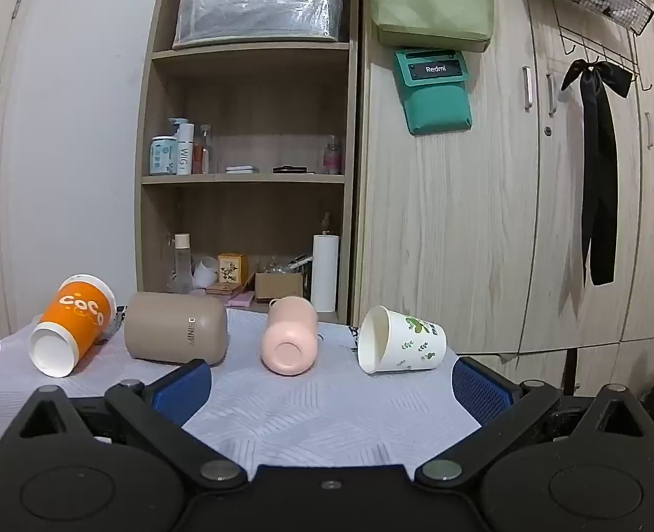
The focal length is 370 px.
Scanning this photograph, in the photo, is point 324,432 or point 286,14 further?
point 286,14

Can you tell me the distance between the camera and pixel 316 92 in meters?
0.977

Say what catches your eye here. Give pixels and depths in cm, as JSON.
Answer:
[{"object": "white cup", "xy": [402, 339], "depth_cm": 36.0}, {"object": "orange cup", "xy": [73, 324], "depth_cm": 32.4}, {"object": "pink cup", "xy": [290, 341], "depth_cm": 36.1}, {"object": "wardrobe", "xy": [510, 231], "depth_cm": 71.3}]

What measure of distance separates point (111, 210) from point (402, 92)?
98.9 cm

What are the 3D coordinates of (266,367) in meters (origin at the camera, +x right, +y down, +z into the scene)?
(-0.064, 0.107, 0.384)

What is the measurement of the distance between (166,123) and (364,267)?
617 millimetres

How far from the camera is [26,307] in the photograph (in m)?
1.146

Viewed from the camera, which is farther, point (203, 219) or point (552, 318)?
point (203, 219)

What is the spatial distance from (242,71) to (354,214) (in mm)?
484

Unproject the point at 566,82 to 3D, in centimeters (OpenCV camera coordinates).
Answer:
(51.7, -40.2, 62.2)

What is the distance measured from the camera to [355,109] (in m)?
0.731

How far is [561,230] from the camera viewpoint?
2.338 feet

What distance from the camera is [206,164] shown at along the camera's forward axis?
885mm

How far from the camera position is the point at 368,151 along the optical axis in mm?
688

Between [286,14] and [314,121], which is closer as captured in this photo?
[286,14]

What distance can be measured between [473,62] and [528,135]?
0.631ft

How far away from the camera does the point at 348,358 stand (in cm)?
41.9

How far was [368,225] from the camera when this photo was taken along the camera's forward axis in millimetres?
712
